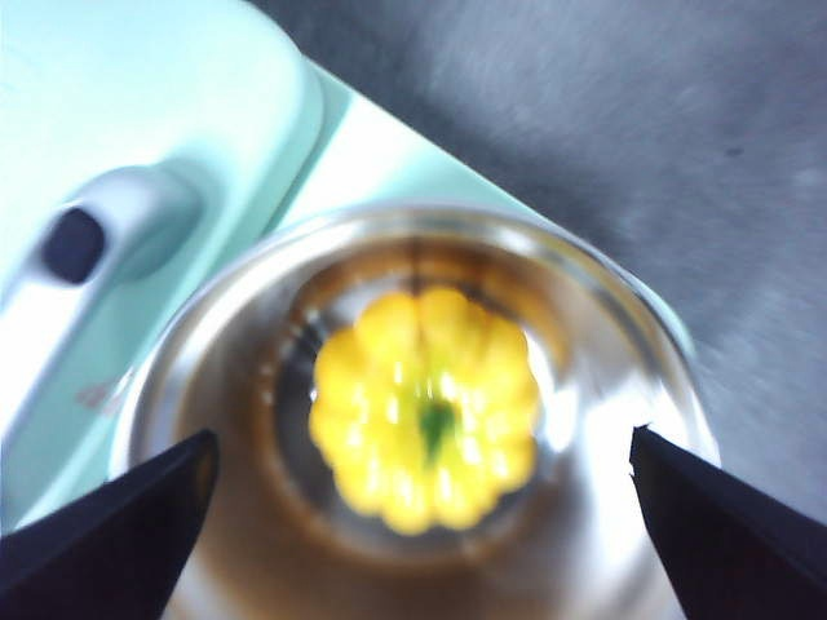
Operator: which way to slide the small steamer at x=193, y=373 so it lines up with the gripper, left or right in the photo? Answer in JSON.
Robot: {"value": "right"}
Operator: Moving the yellow pumpkin at x=424, y=410 toward the small steamer at x=193, y=373: is that a move to the left or to the right in this view? Answer in JSON.
Robot: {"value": "left"}
Operator: Would the gripper's fingertips be past the yellow pumpkin at x=424, y=410 after a 120 mm push forward? Answer in JSON.
Robot: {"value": true}
Operator: Is a 80 mm forward movement of the gripper going to undershoot the small steamer at x=193, y=373 with the fingertips? Answer in JSON.
Robot: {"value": false}
